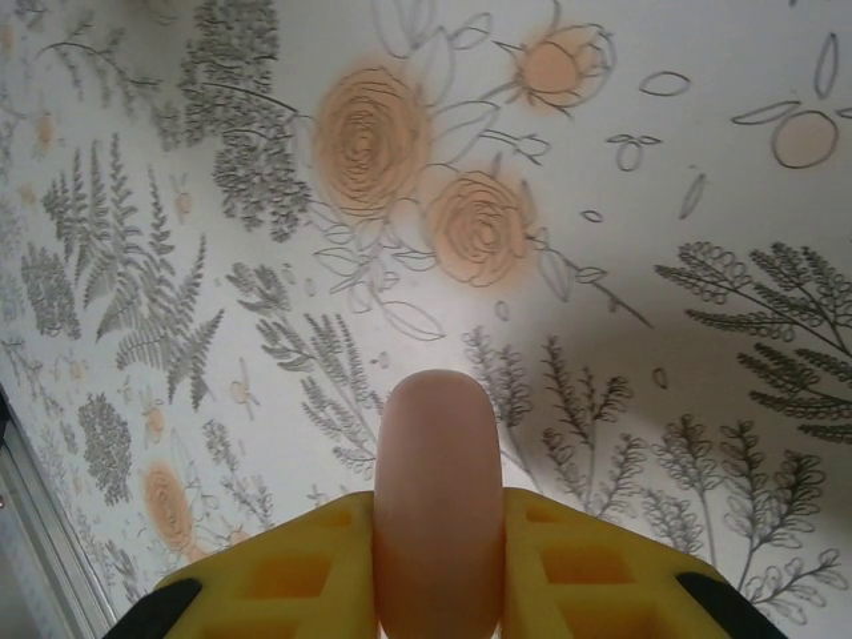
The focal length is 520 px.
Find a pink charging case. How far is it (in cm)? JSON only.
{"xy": [434, 453], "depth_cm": 7.7}
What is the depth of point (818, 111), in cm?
8.5
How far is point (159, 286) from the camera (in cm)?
21.3
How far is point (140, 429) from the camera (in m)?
0.241
